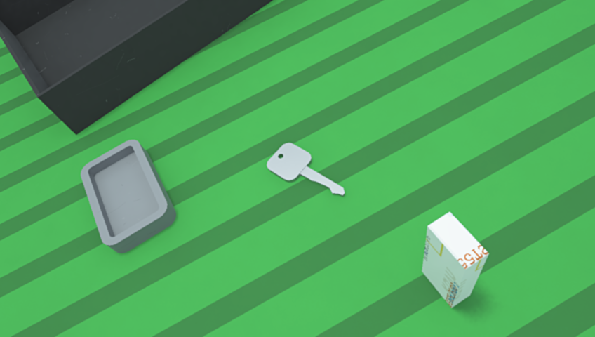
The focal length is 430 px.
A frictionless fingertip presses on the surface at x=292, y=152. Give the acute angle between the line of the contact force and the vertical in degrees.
~0 deg
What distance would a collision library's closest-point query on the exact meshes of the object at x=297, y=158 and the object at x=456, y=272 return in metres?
~0.065 meters
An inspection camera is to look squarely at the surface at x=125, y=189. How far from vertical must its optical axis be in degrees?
~0 deg
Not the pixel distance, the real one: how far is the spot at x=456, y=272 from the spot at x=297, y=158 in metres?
~0.135 meters
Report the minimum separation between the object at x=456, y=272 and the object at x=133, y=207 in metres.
~0.161 meters
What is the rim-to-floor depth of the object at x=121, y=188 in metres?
~0.008 meters
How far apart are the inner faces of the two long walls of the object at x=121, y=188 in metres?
~0.036 meters
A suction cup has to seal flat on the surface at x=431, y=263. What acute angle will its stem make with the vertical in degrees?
~90 deg
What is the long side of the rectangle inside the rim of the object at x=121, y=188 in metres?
~0.066 meters
